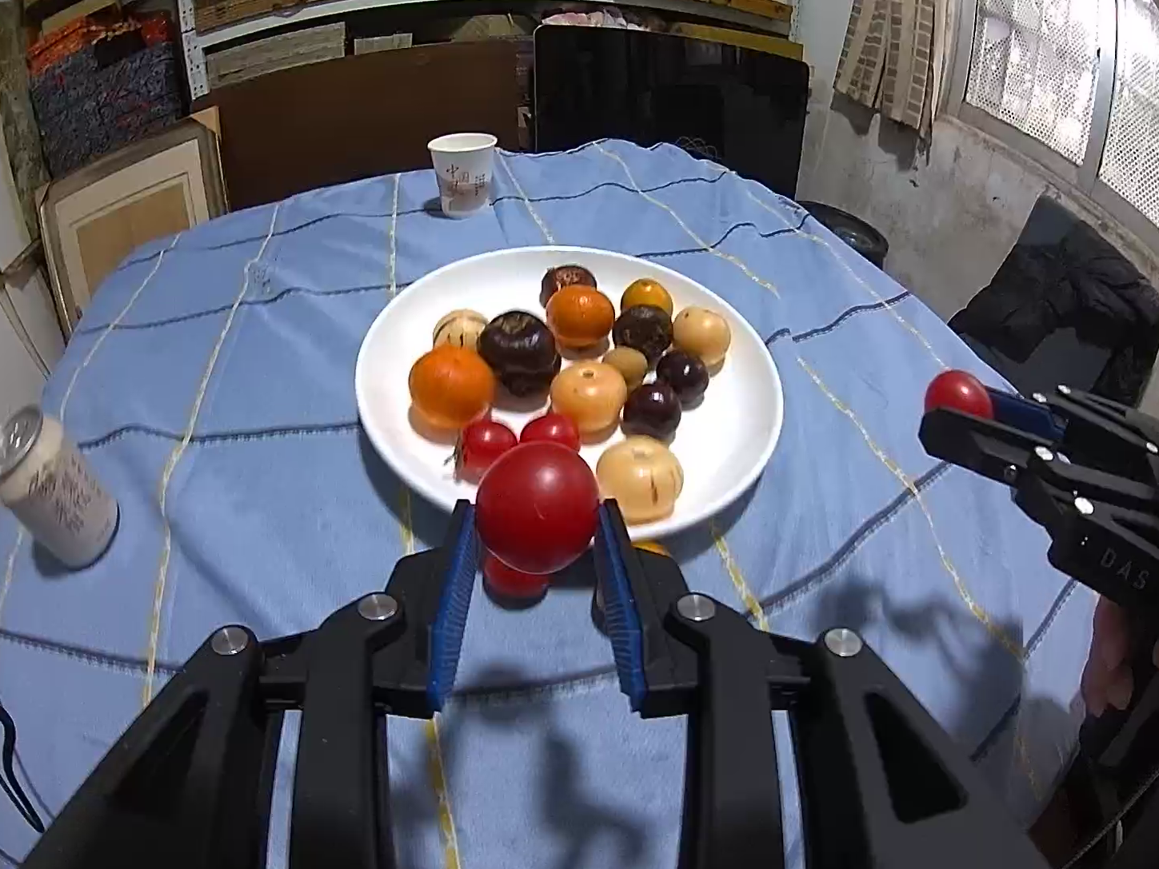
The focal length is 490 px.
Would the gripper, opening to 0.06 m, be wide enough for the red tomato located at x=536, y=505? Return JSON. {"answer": true}
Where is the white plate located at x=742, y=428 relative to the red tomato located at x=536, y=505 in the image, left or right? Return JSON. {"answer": "right"}
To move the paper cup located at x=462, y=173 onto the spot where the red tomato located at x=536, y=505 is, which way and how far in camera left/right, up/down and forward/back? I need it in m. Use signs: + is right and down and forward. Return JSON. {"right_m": 0.075, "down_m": 0.255, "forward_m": -0.368}
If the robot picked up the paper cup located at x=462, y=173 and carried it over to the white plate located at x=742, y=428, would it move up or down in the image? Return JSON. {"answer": "down"}
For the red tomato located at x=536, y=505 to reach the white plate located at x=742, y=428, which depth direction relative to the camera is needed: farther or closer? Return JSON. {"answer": "farther"}
